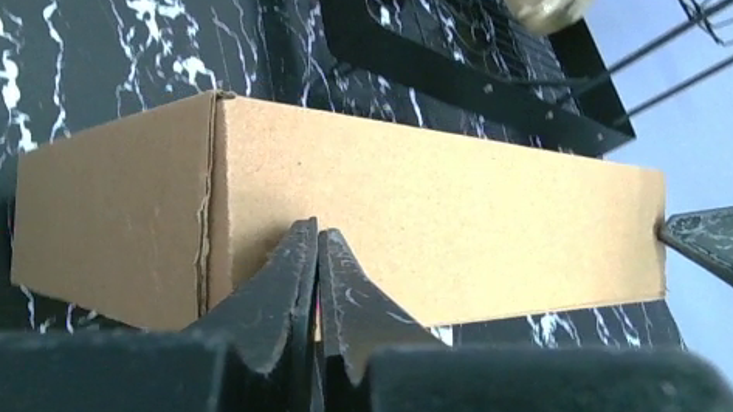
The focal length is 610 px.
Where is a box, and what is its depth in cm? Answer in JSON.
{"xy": [155, 209], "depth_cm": 16.6}
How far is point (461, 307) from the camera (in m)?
0.193
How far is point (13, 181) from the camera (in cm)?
29.6
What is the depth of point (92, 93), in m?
0.347
